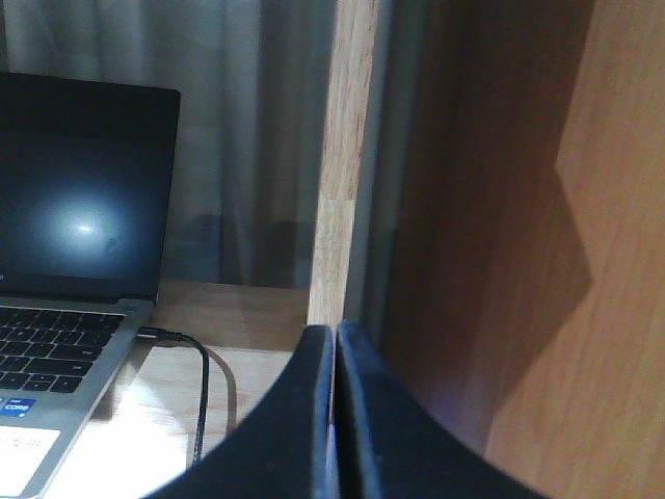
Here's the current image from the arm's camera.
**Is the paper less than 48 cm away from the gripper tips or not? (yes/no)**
yes

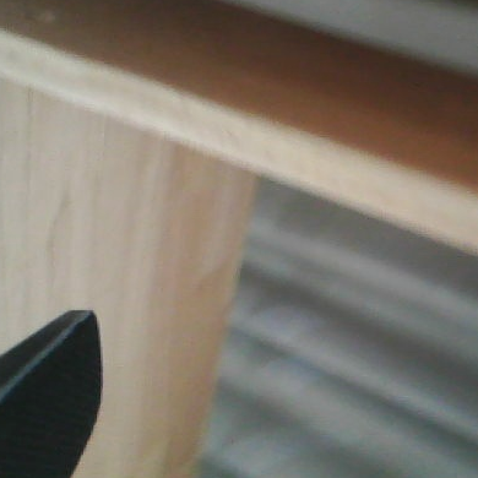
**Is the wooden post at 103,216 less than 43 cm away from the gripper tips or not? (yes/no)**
yes

